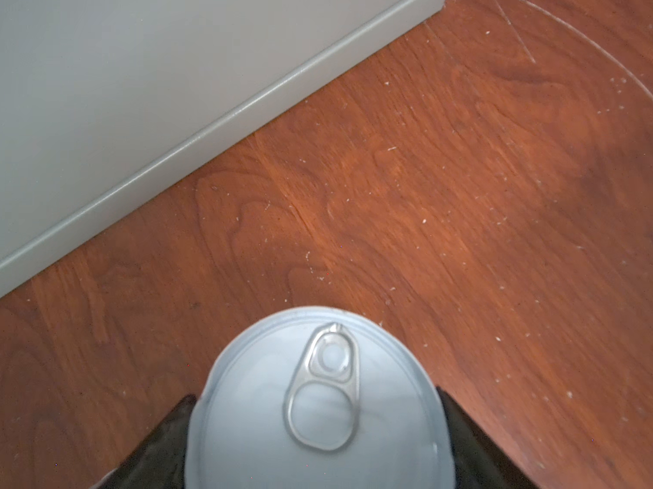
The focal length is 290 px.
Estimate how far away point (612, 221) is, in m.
0.149
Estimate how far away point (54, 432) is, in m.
0.147
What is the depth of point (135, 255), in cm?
16.4
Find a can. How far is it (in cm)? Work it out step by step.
Position in the image: (319, 408)
Edge pixels: (200, 397), (438, 397)
Apparent span = 438 - 200 = 238 px
True span ~ 7.0 cm
Depth = focal length * true span / apparent span = 290 * 7.0 / 238 = 8.5 cm
